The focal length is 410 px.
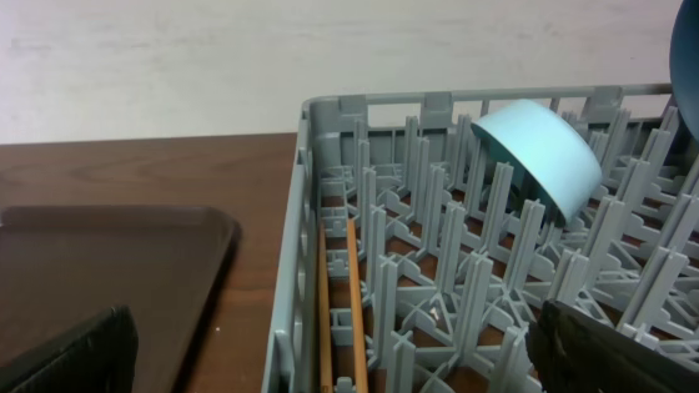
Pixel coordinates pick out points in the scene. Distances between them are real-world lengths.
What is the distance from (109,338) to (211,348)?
228 mm

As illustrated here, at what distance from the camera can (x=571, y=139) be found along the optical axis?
1.050 ft

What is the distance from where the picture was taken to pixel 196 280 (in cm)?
34.5

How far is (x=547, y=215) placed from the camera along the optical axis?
0.354 meters

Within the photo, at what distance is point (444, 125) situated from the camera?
0.462m

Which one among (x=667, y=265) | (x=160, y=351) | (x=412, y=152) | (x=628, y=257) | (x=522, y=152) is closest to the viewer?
(x=667, y=265)

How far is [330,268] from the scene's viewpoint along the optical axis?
13.20 inches

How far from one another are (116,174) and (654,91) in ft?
2.103

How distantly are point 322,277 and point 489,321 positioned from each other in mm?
127

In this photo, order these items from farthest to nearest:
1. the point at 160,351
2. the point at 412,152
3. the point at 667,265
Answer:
the point at 412,152 → the point at 160,351 → the point at 667,265

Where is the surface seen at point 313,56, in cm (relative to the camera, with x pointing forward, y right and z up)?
(55.3, -4.9, 19.3)

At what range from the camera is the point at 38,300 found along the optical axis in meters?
0.324

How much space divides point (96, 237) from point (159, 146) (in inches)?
8.78

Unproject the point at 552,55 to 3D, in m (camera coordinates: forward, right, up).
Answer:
(0.569, 0.279, 0.195)

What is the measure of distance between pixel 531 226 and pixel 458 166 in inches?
6.81

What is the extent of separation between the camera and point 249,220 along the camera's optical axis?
0.425 m

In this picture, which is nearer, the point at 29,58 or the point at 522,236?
the point at 522,236

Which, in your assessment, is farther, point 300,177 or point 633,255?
point 633,255

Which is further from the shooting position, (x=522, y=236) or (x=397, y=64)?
(x=397, y=64)

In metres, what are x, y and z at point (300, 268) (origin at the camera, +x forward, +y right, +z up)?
(0.238, -0.029, -0.042)

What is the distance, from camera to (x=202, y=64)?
0.550 metres

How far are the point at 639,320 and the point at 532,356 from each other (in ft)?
0.674

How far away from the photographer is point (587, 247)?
0.991 ft
